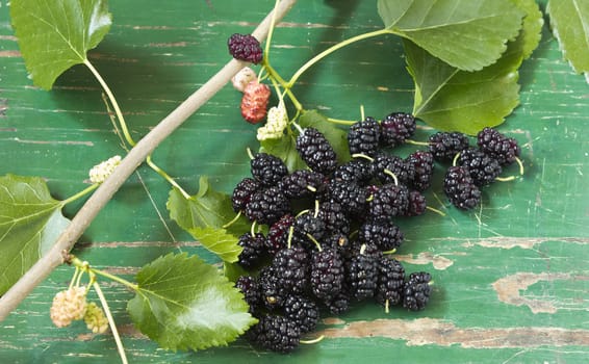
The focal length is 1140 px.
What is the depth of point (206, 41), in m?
0.582
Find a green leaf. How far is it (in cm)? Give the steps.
Pixel: (187, 305)
Endpoints: (137, 289), (255, 322)
Apparent span = √((255 - 137)² + (322 - 289)²) = 123 px
Real span ≈ 5.3 cm
Depth = focal length × real span / apparent span = 1140 × 5.3 / 123 = 49.1 cm
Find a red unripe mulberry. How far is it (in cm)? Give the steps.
Pixel: (255, 102)
Endpoints: (252, 123), (257, 81)
Apparent span = √((257 - 252)² + (123 - 81)²) = 42 px
Real span ≈ 2.0 cm
Depth = focal length × real span / apparent span = 1140 × 2.0 / 42 = 54.3 cm
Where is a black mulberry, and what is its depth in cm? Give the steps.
Pixel: (327, 274)
Endpoints: (326, 300), (328, 248)
Apparent span = √((328 - 326)² + (300 - 248)²) = 52 px
Real span ≈ 2.3 cm
Depth = focal length × real span / apparent span = 1140 × 2.3 / 52 = 50.4 cm
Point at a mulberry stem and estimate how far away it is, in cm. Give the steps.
Pixel: (331, 51)
Endpoints: (286, 84), (387, 29)
Apparent span = √((387 - 286)² + (84 - 29)²) = 115 px
Real span ≈ 5.4 cm
Depth = focal length × real span / apparent span = 1140 × 5.4 / 115 = 53.5 cm
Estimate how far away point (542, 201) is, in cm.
55.0
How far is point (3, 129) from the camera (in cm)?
55.8
